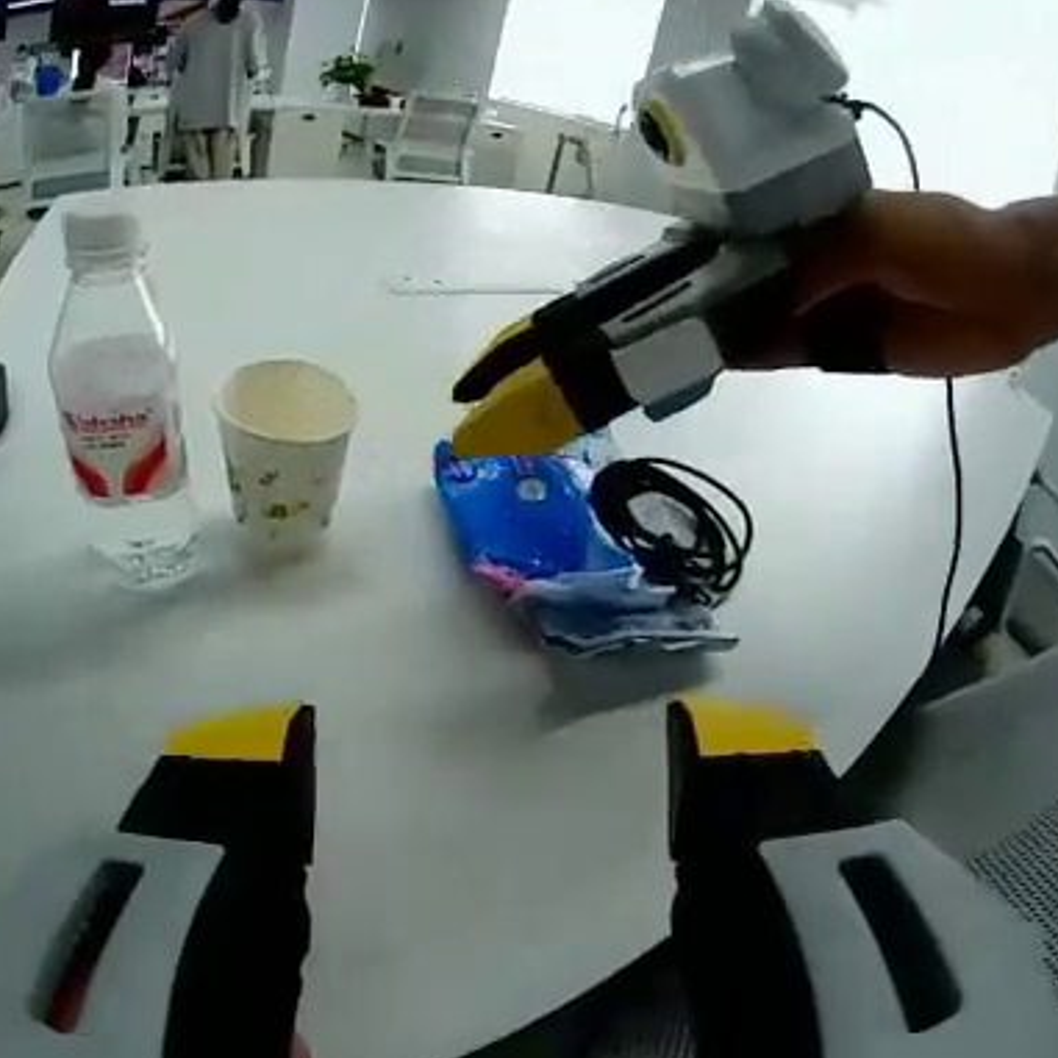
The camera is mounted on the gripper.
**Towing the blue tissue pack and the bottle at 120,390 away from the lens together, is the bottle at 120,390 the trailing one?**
Yes

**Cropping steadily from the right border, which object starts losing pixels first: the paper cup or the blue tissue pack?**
The blue tissue pack

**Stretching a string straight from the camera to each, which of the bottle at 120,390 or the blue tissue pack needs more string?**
The blue tissue pack

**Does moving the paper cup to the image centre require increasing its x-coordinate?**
Yes

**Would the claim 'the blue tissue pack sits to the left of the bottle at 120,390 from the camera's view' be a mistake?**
Yes

